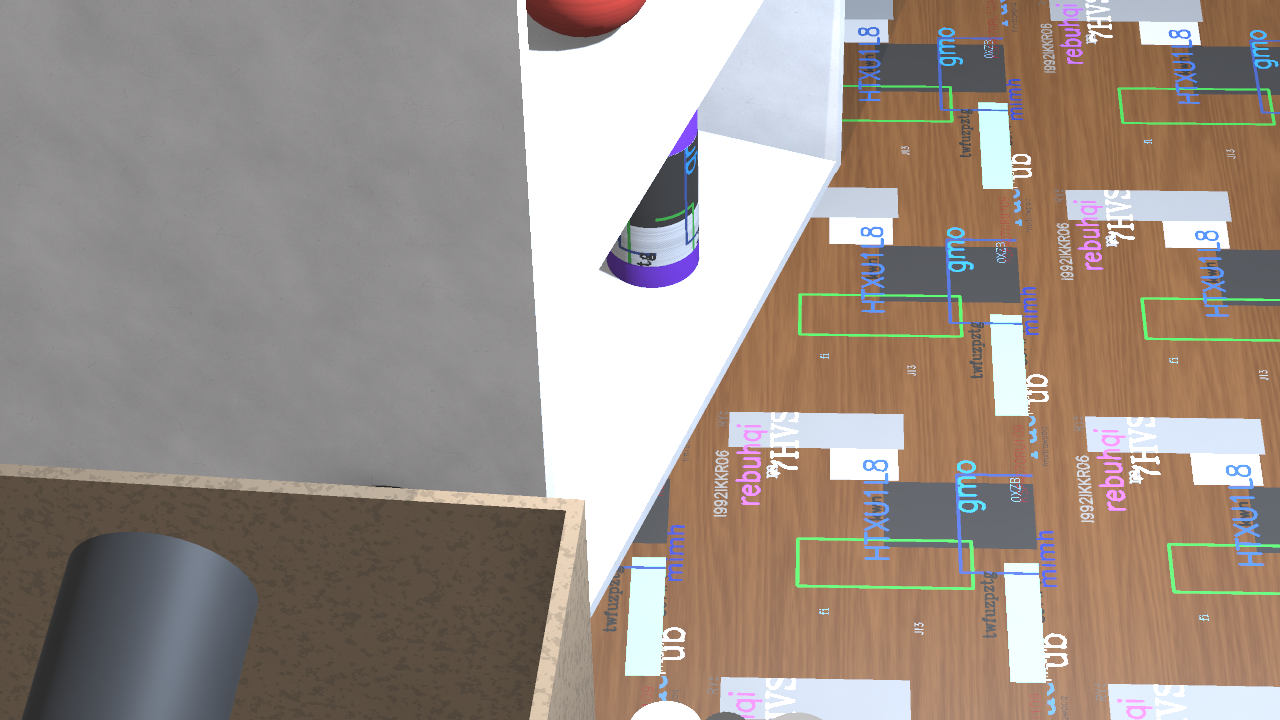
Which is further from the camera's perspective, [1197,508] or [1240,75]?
[1240,75]

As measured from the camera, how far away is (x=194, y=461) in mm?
1489

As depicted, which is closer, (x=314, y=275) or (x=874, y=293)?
(x=314, y=275)

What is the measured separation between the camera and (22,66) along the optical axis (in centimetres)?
135.7

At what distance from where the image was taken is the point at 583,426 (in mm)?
1607

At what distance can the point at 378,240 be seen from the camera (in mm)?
1344

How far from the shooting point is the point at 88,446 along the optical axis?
1512mm

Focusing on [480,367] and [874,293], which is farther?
[874,293]

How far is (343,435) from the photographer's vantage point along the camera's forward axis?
1436 millimetres

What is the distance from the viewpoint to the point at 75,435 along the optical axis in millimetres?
1510

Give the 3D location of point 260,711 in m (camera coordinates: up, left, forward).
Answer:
(-0.151, 0.163, 1.368)

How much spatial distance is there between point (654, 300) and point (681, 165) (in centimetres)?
8.1

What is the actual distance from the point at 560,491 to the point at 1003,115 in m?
0.389

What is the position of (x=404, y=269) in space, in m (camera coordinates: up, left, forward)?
(0.038, 0.100, 1.349)

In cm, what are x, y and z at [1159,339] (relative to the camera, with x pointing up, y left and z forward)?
(1.1, -27.0, 165.7)

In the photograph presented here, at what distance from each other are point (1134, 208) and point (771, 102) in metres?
0.206

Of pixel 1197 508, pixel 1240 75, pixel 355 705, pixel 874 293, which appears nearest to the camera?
pixel 355 705

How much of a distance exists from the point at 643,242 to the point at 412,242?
1.117 feet

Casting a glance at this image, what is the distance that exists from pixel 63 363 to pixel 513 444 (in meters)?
0.230

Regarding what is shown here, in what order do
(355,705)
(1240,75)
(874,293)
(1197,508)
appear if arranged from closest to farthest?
(355,705), (1197,508), (874,293), (1240,75)

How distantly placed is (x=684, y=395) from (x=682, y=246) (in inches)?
3.62

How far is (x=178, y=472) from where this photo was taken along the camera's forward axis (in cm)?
149.9

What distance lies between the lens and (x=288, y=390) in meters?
1.430
